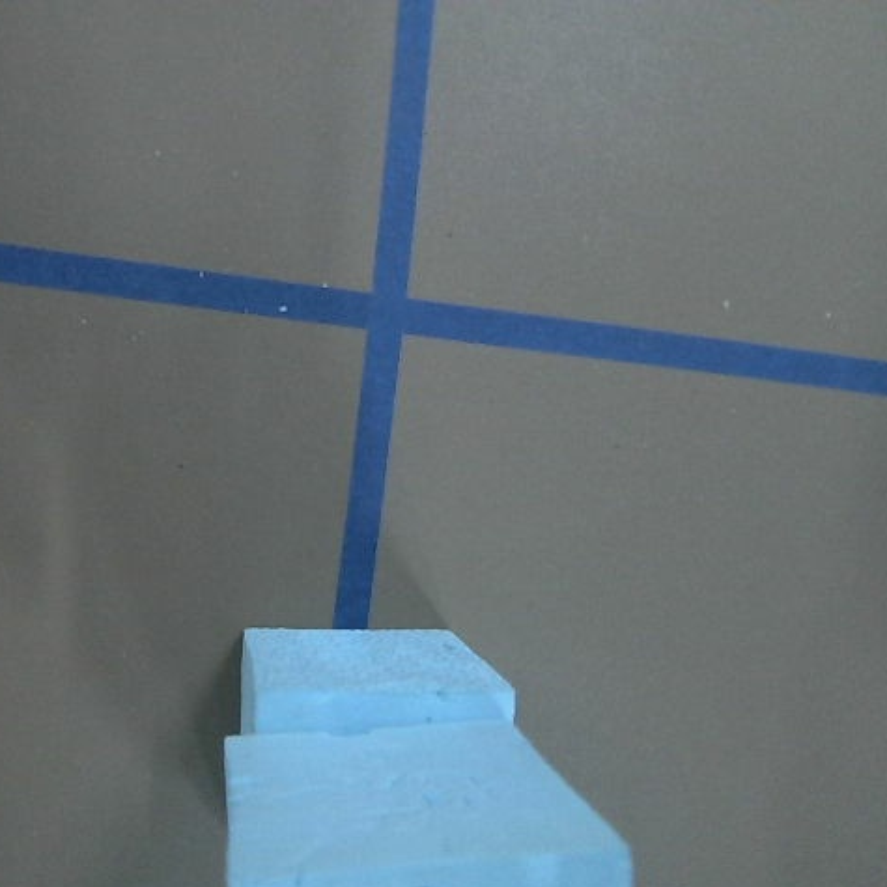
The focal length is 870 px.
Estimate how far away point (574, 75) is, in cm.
24.4
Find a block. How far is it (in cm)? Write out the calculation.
Location: (434, 811)
Edge pixels: (228, 808), (589, 808)
Span in the image = 589 - 228 = 361 px
Physical span: about 6.1 cm
Distance from the camera = focal length * physical span / span in the image = 870 * 6.1 / 361 = 14.7 cm
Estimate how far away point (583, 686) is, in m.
0.254
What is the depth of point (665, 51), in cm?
24.7
